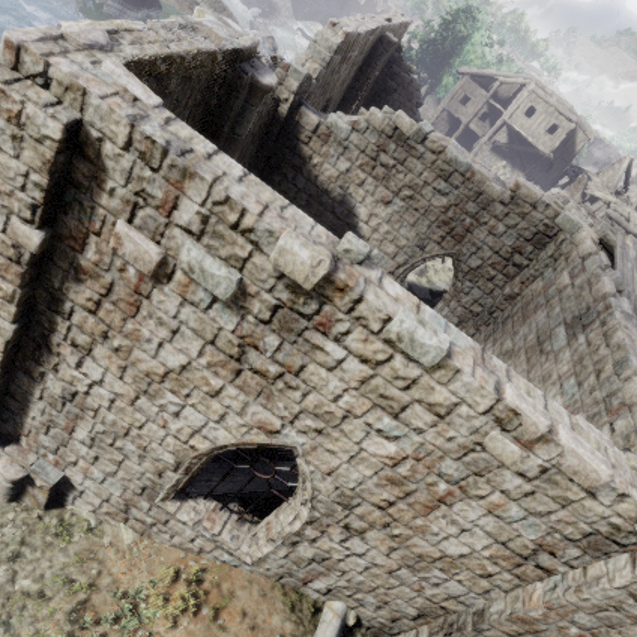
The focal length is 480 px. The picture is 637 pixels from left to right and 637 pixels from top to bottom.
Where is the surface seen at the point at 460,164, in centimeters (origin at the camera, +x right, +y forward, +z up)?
(398, 1337, 428)

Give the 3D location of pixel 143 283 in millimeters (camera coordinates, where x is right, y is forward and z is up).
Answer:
(-2206, 6180, 445)

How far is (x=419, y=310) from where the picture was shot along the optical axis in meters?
5.74

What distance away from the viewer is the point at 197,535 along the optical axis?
29.1ft

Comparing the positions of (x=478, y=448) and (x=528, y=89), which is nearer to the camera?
(x=478, y=448)

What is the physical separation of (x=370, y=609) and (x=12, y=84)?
943cm

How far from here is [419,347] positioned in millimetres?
5348

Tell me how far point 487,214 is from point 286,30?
228 ft

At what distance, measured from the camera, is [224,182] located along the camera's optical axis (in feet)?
17.4

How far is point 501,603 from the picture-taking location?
732cm

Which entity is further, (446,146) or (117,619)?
(446,146)

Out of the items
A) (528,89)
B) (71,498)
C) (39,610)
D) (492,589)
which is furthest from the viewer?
(528,89)

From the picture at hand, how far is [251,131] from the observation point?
1289 cm

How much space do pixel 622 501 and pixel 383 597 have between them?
458 cm

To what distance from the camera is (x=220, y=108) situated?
30.9ft

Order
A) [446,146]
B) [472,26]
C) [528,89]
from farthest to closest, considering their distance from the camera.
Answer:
[472,26] > [528,89] > [446,146]

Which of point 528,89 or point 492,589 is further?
point 528,89

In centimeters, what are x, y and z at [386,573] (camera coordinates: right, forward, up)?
(116, 789, -425)

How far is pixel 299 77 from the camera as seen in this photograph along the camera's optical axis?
13.3m

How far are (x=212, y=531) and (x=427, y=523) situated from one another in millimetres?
3994

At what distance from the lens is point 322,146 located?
14.4 metres

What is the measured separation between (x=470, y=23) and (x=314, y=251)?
5798 centimetres

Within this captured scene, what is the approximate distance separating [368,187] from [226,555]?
34.9 ft
